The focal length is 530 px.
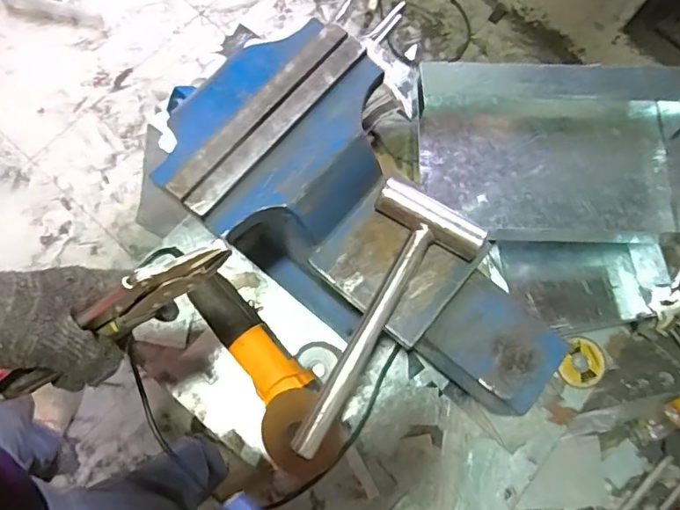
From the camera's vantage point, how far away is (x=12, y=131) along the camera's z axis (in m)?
1.378

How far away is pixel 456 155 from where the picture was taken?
2.412 ft

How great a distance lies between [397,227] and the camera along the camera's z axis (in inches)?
23.75

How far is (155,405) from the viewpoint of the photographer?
1.206 meters

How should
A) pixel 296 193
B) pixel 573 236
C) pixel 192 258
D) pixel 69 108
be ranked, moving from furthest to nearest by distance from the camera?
pixel 69 108
pixel 573 236
pixel 296 193
pixel 192 258

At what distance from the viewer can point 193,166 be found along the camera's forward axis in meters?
0.521

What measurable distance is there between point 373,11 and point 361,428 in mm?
1151

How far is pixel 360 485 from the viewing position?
0.695 meters

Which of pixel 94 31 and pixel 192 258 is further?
pixel 94 31

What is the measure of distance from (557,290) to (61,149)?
4.028 feet

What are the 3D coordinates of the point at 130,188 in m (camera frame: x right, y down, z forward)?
(-0.525, -0.166, 1.340)

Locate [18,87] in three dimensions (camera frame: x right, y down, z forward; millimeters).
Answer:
(-845, -441, 1408)

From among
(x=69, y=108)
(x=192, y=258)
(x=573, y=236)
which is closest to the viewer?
(x=192, y=258)

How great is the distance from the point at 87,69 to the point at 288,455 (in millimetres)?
1245

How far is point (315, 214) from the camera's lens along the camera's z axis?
0.559 metres

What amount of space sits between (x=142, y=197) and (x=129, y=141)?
0.165m

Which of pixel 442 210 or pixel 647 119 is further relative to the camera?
pixel 647 119

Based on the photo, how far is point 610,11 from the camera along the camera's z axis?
1.267 m

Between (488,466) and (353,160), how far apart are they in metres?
0.454

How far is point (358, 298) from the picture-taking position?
0.589 meters

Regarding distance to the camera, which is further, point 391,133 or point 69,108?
point 69,108

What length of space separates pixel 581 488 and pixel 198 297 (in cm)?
101.9

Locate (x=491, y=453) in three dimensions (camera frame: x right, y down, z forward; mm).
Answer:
(204, 268, 721)
